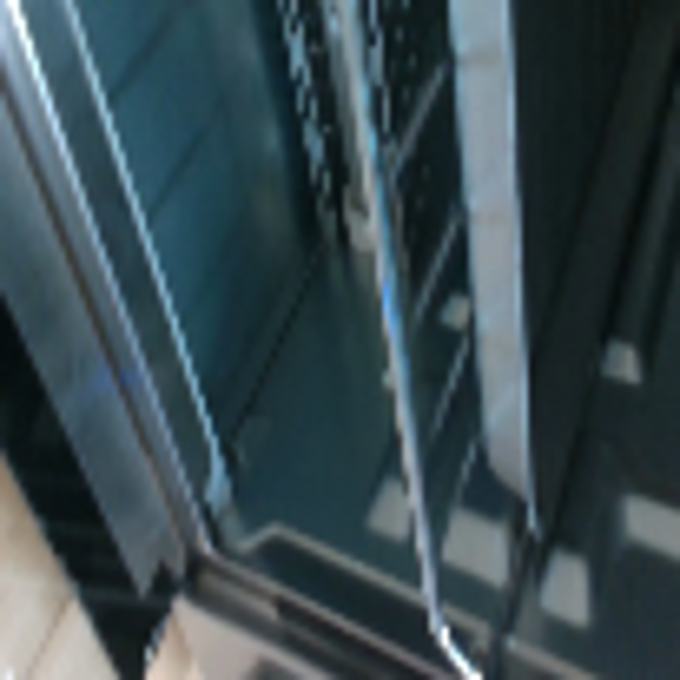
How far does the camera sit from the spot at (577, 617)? Roughly 18.4 centimeters from the viewpoint.
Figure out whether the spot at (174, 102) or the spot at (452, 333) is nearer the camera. That's the spot at (174, 102).
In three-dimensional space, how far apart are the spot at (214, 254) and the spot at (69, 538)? Roughly 6.2 centimeters.
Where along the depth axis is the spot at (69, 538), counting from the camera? I'd say 18.9 centimeters.
